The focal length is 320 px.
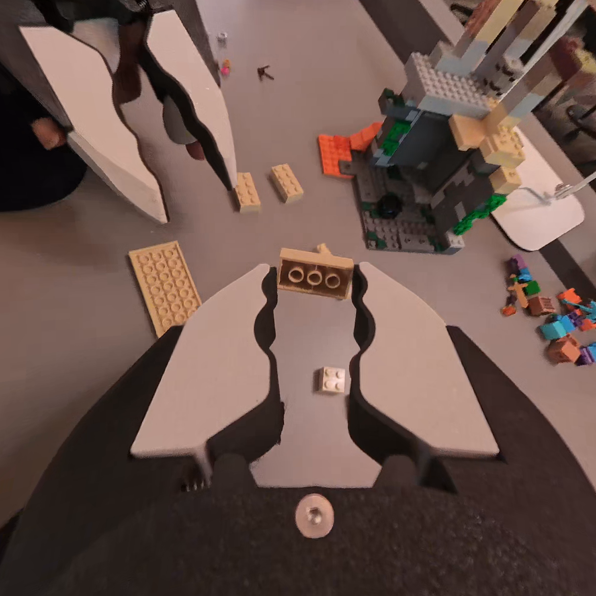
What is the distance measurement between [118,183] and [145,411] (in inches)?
5.42

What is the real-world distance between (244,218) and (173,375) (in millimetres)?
204

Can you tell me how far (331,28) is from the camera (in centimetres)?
40.3

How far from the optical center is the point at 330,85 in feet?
1.182

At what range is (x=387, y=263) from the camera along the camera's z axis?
0.946ft

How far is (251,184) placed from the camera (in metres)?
0.267

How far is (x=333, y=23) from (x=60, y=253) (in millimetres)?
430

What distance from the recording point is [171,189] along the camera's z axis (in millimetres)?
257

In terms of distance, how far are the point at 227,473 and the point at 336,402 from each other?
18.0 centimetres

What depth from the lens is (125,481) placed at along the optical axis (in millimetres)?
60

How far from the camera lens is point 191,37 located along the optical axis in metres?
0.176

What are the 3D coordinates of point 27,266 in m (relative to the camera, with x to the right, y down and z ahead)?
(-0.168, -0.020, 0.210)

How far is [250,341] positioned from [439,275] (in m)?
0.259

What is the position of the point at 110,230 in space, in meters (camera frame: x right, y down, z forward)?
(-0.131, -0.048, 0.232)

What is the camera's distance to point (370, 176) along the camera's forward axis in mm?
315

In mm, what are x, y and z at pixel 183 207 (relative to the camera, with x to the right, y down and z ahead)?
(-88, -71, 254)

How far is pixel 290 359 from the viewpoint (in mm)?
233

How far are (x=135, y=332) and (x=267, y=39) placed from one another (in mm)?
354
